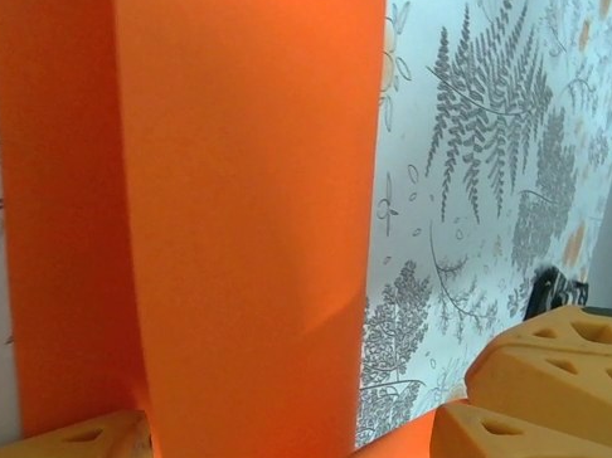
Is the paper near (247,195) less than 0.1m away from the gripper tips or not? yep
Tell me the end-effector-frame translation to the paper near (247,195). left by 0.009m, up by 0.036m, forward by 0.030m
